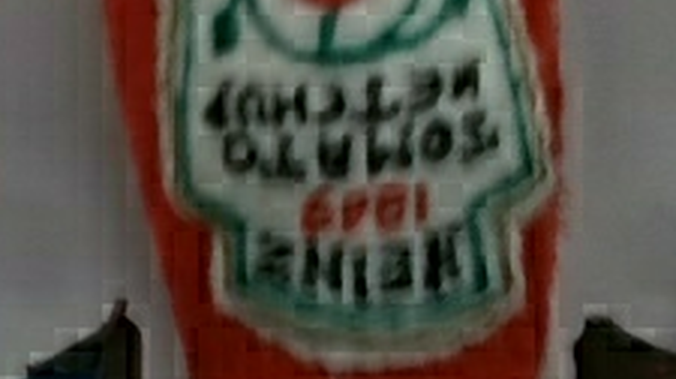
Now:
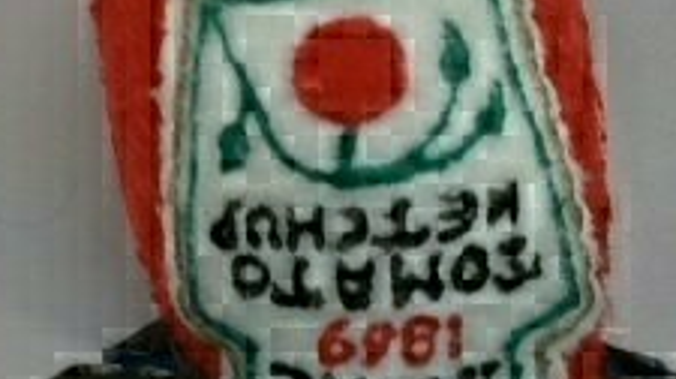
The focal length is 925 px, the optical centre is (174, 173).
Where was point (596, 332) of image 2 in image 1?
moved
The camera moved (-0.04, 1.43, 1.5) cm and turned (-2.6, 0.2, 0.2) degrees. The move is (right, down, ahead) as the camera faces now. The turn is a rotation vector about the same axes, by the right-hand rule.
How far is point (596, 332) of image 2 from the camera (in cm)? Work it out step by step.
Same point in image 1: it moved, so can't triangulate
Depth by eye: about 13.7 cm
